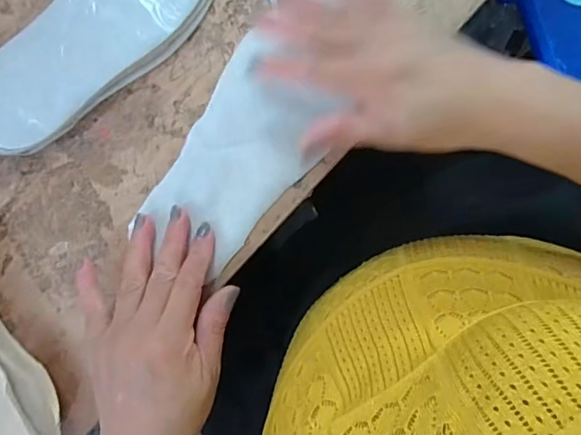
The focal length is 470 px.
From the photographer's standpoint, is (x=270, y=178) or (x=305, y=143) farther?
(x=270, y=178)

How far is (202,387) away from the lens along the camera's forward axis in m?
0.32

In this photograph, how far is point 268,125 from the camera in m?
0.33

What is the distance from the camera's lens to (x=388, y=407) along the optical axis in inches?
9.71

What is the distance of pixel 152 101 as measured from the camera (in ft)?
1.15

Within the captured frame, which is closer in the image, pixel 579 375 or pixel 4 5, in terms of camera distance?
pixel 579 375

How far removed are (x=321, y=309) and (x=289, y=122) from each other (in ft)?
0.47

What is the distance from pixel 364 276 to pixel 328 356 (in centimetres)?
6.3

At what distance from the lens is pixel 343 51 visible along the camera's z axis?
26.9 centimetres

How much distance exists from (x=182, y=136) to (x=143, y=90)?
0.157 ft

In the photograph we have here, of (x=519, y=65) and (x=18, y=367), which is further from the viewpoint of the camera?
(x=18, y=367)

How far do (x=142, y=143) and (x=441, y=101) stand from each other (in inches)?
8.60

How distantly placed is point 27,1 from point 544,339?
422mm

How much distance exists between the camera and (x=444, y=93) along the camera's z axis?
263 millimetres

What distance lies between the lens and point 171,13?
0.34m

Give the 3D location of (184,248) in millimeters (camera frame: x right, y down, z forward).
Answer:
(-75, 20, 335)

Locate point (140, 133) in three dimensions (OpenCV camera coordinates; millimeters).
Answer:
(-114, -66, 352)

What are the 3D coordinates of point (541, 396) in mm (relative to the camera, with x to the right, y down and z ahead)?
(96, 67, 184)

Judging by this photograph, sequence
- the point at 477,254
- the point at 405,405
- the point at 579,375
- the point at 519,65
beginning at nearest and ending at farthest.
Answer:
the point at 579,375, the point at 405,405, the point at 519,65, the point at 477,254

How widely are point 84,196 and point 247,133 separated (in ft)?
0.44

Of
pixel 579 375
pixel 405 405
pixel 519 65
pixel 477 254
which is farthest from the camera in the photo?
pixel 477 254

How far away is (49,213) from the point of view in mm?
360

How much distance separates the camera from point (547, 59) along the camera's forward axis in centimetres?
40.1
